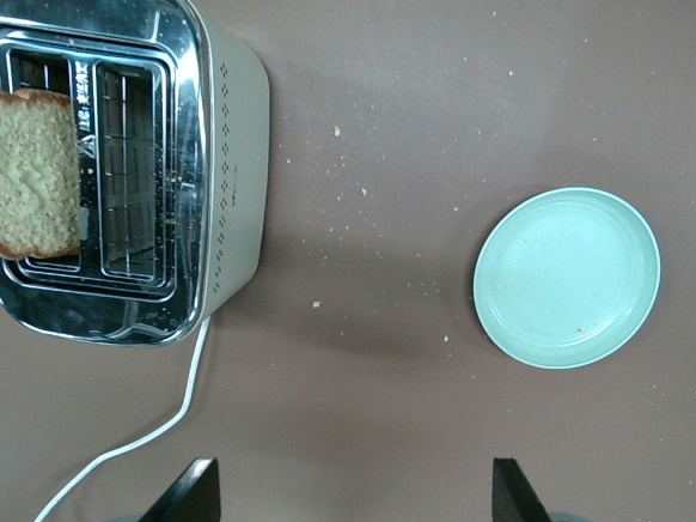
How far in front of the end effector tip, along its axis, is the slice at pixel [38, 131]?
13.9 cm
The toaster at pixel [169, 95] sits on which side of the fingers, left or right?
Left
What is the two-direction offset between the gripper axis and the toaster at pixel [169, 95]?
Left: 12.6 cm, up: 17.4 cm
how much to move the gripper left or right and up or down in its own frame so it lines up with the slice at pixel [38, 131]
Left: 20.9 cm, up: 15.2 cm
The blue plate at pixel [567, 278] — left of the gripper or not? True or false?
False
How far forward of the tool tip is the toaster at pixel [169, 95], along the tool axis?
14.0 cm
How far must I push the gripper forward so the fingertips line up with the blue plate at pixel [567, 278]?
34.8 cm
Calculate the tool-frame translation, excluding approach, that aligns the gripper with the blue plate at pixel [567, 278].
Right: 20.8 cm, up: 4.7 cm
